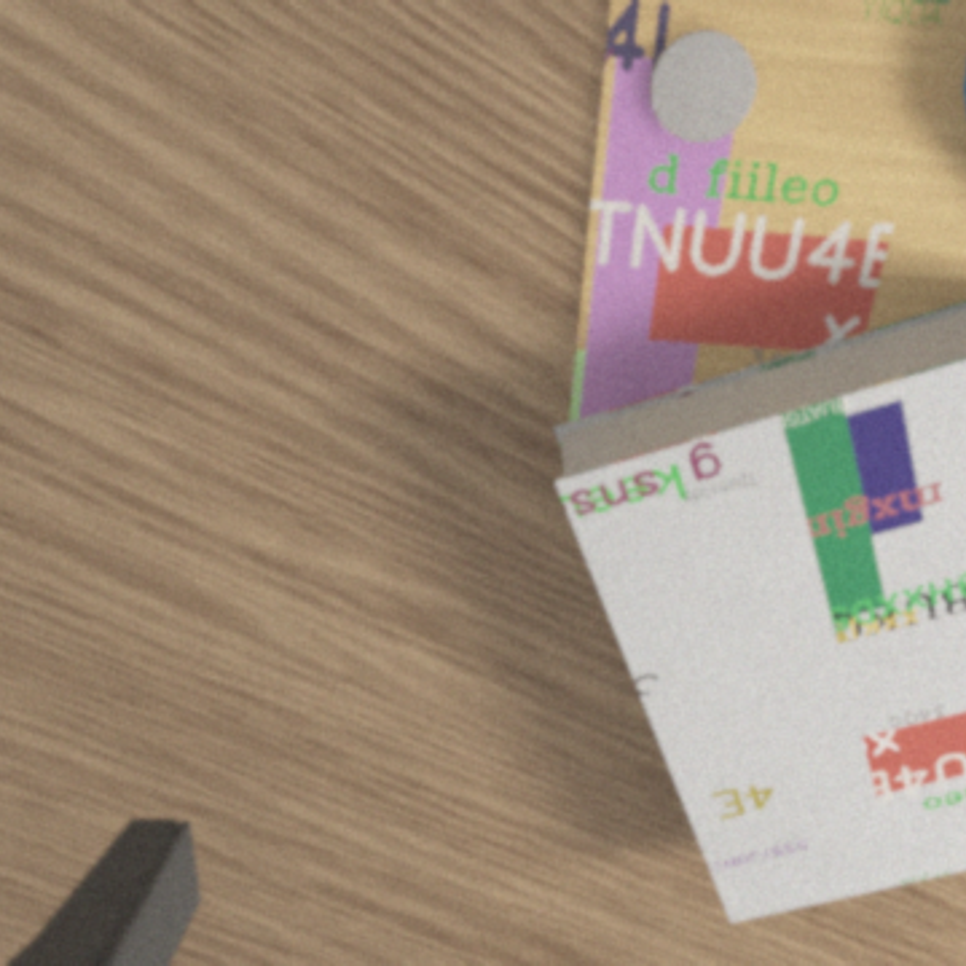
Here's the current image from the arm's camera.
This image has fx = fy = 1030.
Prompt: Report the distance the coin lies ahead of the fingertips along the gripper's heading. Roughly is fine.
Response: The coin is 0.15 meters ahead.

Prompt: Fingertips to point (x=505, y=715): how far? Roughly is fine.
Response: The fingertips are 0.22 meters from point (x=505, y=715).

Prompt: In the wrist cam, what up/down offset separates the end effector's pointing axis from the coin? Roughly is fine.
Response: You need 0.08 meters up.

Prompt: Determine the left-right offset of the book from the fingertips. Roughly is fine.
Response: Approximately 0.06 meters right.

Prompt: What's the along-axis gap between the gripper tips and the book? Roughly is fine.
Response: 0.15 meters more.

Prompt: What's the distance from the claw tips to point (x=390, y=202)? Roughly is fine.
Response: Distance is 0.17 meters.

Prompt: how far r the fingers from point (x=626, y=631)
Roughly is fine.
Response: 0.16 meters away.

